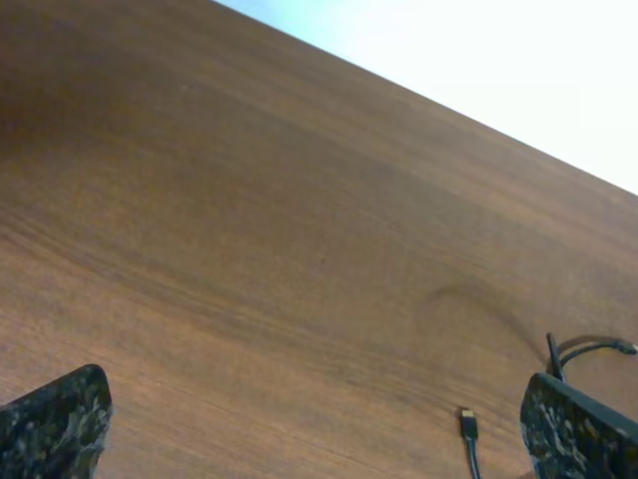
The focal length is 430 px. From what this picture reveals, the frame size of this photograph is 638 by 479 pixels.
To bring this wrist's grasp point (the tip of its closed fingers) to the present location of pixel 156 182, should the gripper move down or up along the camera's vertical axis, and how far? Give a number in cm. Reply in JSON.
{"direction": "up", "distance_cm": 9.4}

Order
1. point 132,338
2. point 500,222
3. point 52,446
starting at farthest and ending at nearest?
point 500,222
point 132,338
point 52,446

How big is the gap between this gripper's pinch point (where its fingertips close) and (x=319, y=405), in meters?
0.325

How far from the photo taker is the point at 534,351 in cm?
47.9

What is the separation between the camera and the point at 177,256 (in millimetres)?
428

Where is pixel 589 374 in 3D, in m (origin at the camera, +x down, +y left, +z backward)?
(0.154, -0.308, -0.482)

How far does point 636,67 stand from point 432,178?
0.872 feet

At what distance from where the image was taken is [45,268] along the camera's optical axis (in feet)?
1.290

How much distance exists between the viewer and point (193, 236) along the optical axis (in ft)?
1.450

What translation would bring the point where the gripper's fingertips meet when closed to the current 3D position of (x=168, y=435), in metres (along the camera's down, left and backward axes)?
(0.129, 0.126, -0.262)

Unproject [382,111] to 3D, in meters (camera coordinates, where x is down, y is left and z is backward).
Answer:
(-0.175, -0.086, -0.589)

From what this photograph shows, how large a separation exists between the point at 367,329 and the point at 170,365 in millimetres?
192

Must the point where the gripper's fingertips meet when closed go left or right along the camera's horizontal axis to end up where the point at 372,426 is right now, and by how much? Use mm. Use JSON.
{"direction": "right", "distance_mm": 50}

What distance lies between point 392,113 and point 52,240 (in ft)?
1.425

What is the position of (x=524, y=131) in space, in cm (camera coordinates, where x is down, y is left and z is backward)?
(-15.7, -29.8, -61.9)

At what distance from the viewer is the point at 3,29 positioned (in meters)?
0.498

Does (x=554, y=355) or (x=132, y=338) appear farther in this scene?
(x=554, y=355)

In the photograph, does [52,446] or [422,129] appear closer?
[52,446]

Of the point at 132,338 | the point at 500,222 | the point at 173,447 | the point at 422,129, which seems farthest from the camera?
the point at 422,129

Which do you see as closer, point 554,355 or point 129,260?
point 129,260

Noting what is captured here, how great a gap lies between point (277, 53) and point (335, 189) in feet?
0.733

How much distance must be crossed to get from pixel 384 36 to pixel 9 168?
1.519ft

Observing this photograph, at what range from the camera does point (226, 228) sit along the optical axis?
454 mm

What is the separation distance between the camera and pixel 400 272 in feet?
1.583

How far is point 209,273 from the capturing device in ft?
1.405

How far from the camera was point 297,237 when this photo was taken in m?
0.470

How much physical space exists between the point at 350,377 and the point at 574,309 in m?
0.304
